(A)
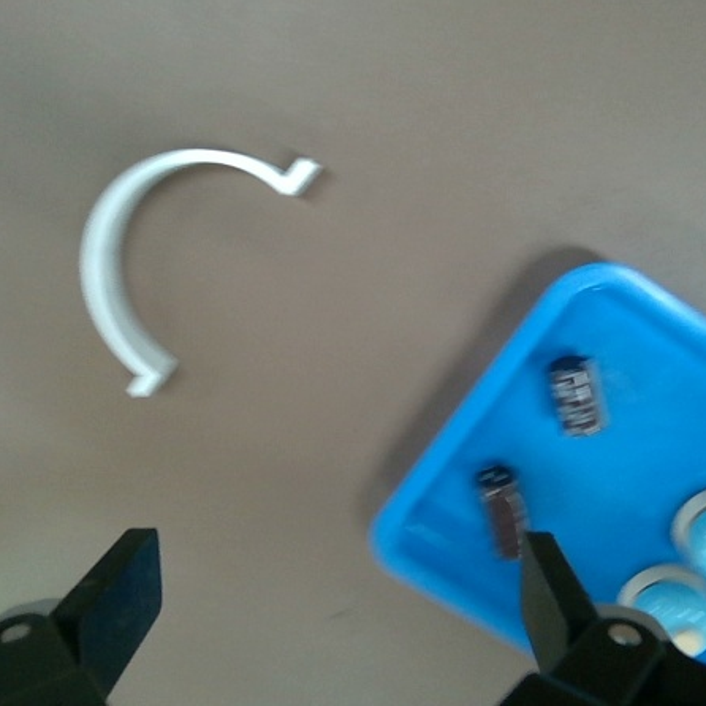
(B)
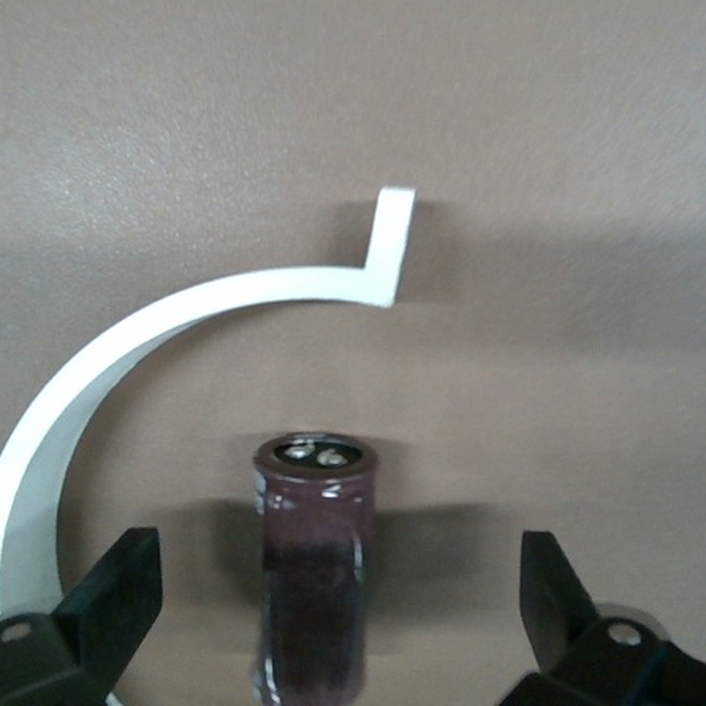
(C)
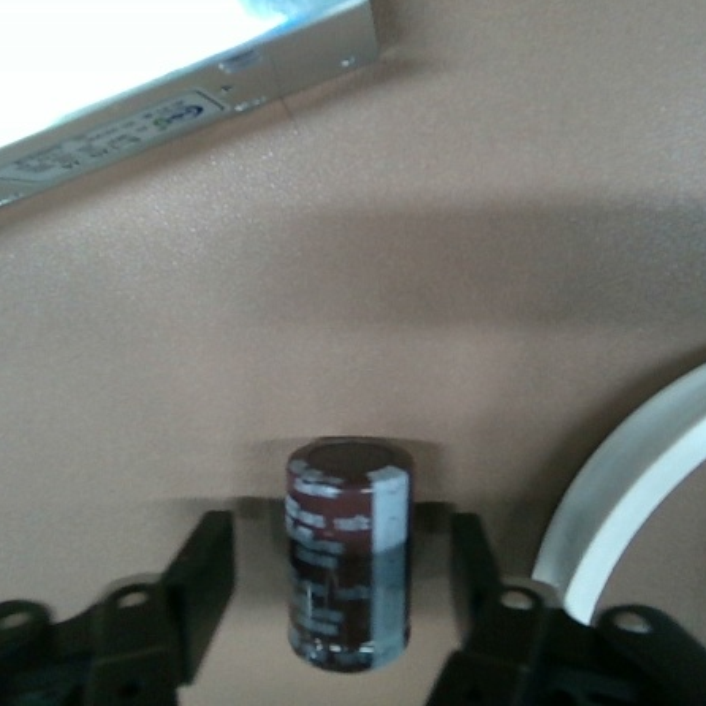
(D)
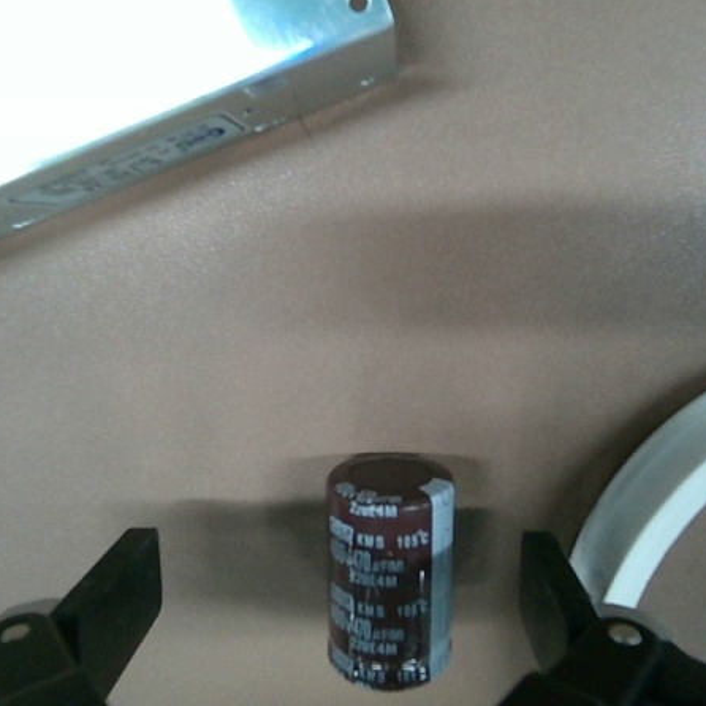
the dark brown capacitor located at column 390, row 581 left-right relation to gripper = right
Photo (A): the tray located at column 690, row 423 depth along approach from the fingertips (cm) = 25.1
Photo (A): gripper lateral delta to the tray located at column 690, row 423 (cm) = right 22.3
